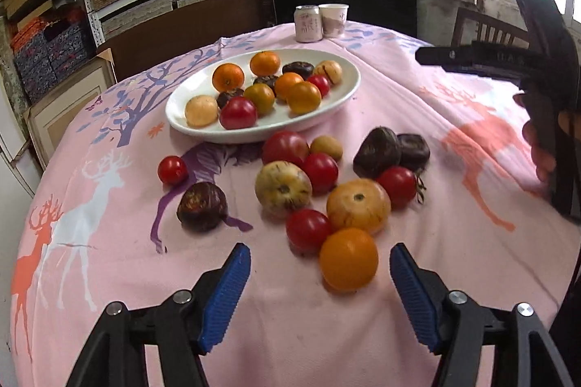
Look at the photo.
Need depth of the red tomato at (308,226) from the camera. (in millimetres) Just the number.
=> 154
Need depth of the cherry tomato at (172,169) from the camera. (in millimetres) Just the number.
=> 206
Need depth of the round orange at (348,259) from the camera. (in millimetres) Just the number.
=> 133
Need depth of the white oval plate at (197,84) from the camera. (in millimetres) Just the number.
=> 326
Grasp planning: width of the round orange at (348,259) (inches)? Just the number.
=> 1.3
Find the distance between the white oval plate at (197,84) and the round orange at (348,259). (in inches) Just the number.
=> 13.3
